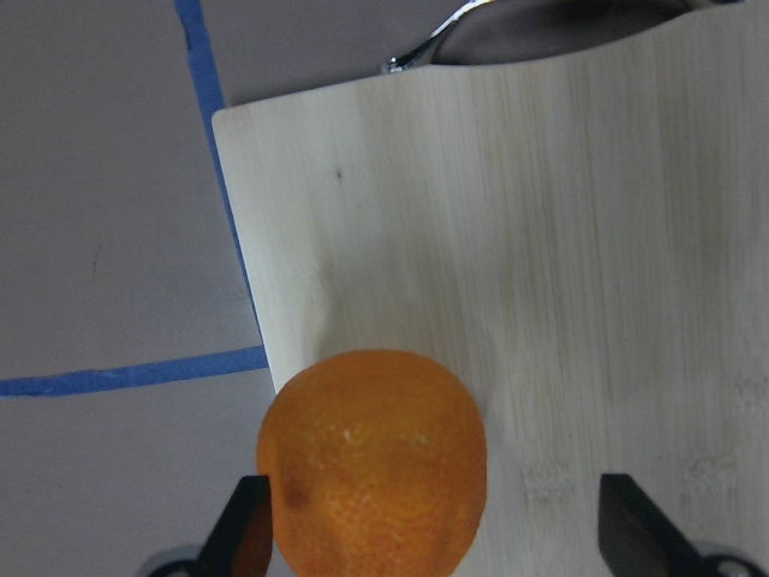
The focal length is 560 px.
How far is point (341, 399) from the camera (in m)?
0.162
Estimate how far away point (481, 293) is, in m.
0.203
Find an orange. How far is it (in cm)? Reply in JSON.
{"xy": [373, 445], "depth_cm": 15.1}
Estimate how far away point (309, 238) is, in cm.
20.9
